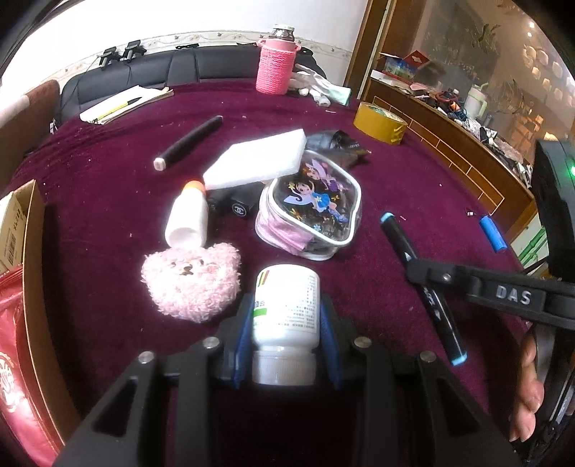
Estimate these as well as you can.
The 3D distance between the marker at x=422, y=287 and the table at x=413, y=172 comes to two hundred forty-one millimetres.
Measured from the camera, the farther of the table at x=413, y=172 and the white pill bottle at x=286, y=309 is the table.
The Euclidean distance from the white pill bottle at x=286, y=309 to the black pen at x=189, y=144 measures two hundred twenty-one millimetres.
